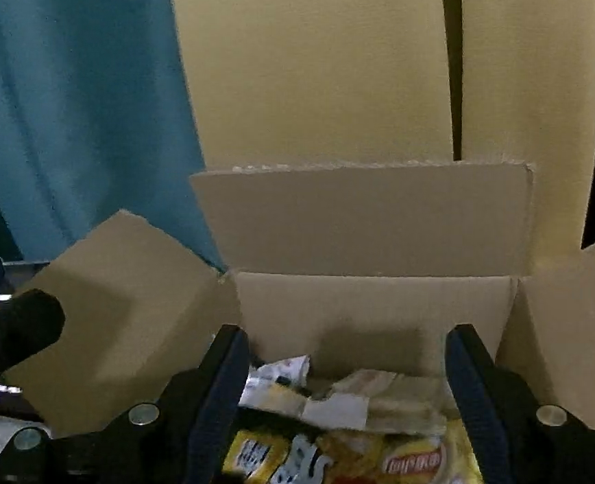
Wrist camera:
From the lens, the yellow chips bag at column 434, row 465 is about 24 cm away.
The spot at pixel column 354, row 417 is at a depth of 28 cm.
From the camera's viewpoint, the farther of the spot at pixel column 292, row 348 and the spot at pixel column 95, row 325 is the spot at pixel column 292, row 348.
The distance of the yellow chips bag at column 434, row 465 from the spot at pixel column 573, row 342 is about 12 cm.
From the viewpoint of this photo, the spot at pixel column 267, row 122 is 30 cm away.
